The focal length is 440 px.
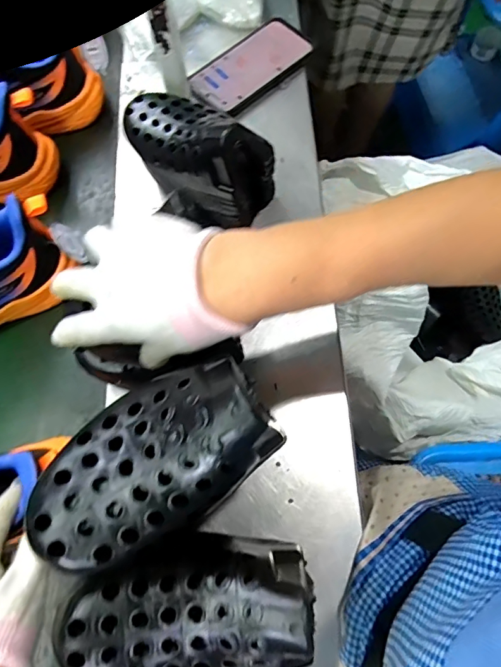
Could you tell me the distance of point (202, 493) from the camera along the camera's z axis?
23.3 cm

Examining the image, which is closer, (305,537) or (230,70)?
(305,537)

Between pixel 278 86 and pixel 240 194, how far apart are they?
0.257 meters

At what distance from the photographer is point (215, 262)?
24.5 centimetres

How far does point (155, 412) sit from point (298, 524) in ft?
0.701

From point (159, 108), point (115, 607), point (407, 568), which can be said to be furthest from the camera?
point (159, 108)

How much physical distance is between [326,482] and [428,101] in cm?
127.2

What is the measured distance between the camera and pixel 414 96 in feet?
4.276

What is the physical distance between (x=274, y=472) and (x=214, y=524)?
70 millimetres

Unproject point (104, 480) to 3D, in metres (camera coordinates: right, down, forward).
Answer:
(-0.078, 0.079, 0.235)

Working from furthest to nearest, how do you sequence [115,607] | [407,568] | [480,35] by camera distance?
[480,35], [407,568], [115,607]

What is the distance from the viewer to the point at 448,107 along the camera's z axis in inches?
48.76

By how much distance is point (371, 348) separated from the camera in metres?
0.606

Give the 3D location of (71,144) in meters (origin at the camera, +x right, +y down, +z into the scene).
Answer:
(-0.233, -0.246, 0.569)

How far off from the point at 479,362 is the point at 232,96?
0.556 meters

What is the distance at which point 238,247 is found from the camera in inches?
9.60

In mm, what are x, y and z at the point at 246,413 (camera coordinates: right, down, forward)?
(-2, 40, 218)

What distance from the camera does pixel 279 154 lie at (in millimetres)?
527

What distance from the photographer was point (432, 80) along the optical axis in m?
1.270

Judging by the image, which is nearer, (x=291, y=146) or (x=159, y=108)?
(x=159, y=108)

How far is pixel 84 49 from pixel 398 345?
1.829 ft

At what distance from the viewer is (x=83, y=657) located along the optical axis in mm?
235

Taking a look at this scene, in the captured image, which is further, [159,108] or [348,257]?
[159,108]
